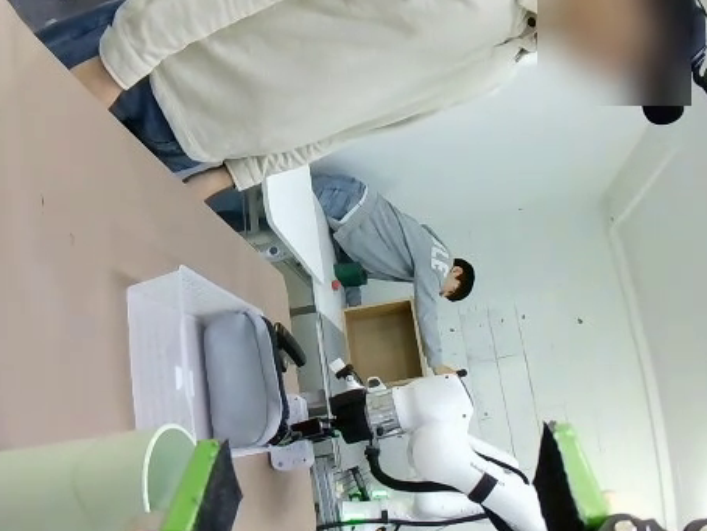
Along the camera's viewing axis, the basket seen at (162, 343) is 563 mm out.
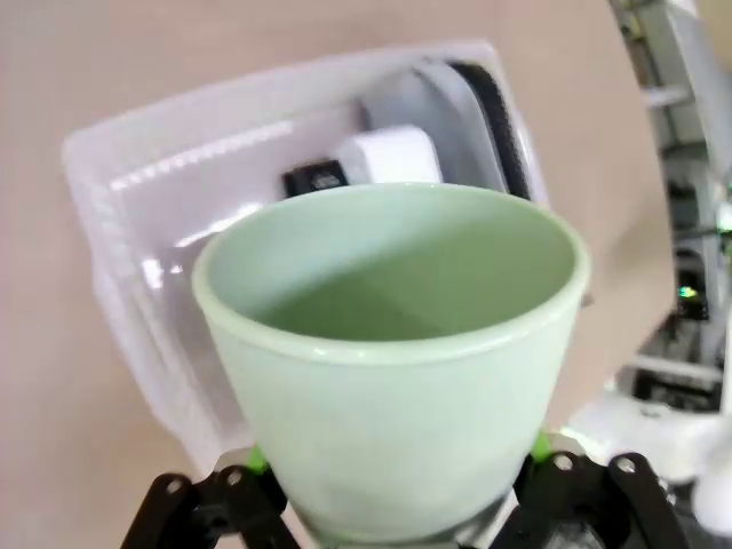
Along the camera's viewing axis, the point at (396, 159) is 242 mm out.
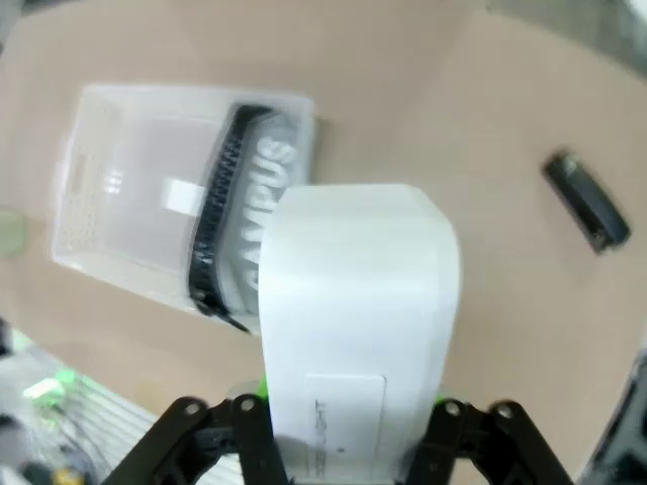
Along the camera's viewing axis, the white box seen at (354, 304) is 83 mm out.
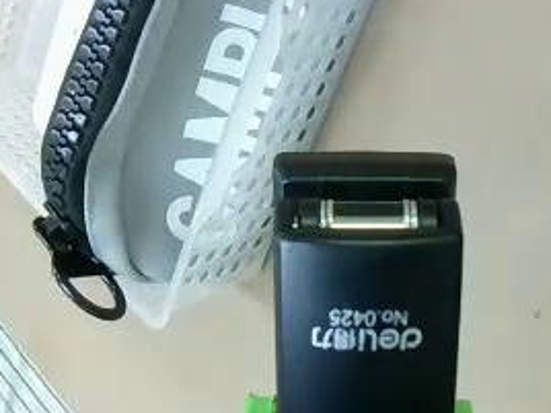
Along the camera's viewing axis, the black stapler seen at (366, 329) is 106 mm out.
